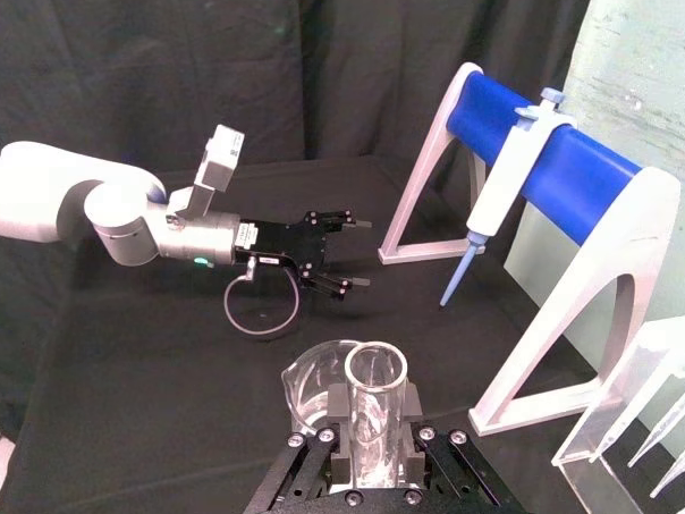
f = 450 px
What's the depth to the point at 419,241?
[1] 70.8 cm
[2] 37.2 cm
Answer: [1]
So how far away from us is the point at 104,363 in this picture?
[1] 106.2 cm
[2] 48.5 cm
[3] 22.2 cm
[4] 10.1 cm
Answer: [2]
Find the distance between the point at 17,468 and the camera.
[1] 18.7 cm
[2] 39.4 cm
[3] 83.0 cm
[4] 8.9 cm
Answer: [2]
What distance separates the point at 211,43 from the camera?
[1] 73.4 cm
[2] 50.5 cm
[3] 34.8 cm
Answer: [1]
